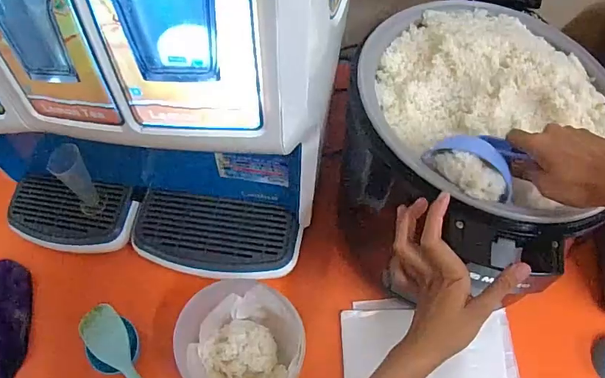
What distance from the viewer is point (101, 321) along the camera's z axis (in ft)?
2.017

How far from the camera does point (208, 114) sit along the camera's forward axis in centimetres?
35.2

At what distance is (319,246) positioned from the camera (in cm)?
70.4

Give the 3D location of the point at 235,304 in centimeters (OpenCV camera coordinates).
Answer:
(-9.6, 16.1, 62.0)

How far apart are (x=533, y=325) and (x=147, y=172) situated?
0.671 m

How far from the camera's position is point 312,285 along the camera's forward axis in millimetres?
672

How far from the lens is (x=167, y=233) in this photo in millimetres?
664

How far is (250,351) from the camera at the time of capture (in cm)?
57.4

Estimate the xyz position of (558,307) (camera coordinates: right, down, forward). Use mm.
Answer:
(436, 197, 666)

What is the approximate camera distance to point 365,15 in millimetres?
775

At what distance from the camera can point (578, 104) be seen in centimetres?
45.6

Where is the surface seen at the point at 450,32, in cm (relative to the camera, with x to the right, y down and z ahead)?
(17.7, -19.9, 51.9)

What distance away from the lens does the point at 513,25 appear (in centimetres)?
54.5
